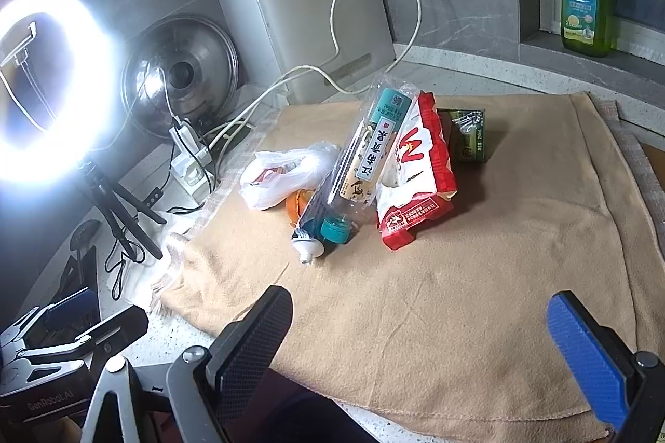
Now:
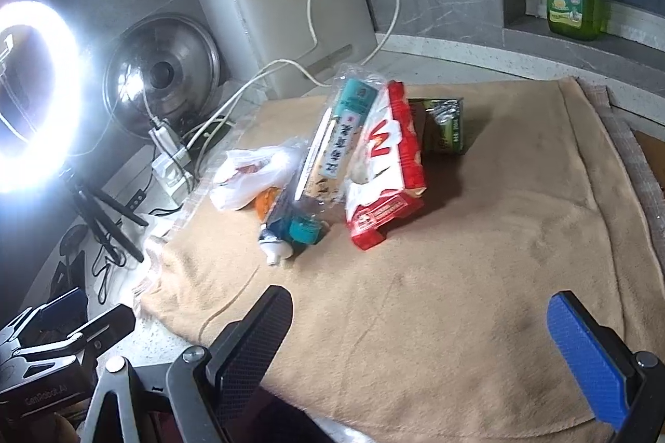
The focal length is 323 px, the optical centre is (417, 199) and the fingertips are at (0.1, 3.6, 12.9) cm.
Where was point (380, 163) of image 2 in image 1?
[412, 168]
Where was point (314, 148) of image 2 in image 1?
[348, 152]
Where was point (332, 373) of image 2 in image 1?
[367, 365]
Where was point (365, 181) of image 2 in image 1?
[396, 185]
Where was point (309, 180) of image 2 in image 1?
[343, 182]
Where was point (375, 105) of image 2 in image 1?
[408, 113]
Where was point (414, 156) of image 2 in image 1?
[446, 162]
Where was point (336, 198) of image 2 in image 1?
[369, 200]
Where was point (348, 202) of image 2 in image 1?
[379, 204]
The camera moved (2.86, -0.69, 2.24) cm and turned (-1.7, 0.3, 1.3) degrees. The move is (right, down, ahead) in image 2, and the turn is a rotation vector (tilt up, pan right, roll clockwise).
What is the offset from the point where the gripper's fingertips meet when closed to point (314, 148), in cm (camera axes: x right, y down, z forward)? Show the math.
Match in image 1: (348, 152)
Lens distortion: too large to triangulate
Estimated depth: about 31.0 cm
Right of the camera: about -10.4 cm
Down from the camera: about -5.1 cm
From the fingertips = (right, down, depth) - fingertips = (-10.4, -5.1, 31.0) - (0.1, 3.6, 12.9) = (-10.5, -8.7, 18.1) cm
If I closed now, would that point be between the fingertips? no
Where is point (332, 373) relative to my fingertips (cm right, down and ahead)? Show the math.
Match in image 1: (367, 365)
Lens distortion: too large to triangulate
Estimated depth: about 22.6 cm
Right of the camera: about -6.9 cm
Down from the camera: about 14.1 cm
From the fingertips = (right, down, depth) - fingertips = (-6.9, 14.1, 22.6) - (0.1, 3.6, 12.9) = (-7.0, 10.5, 9.7) cm
If I closed now, would that point be between the fingertips? no
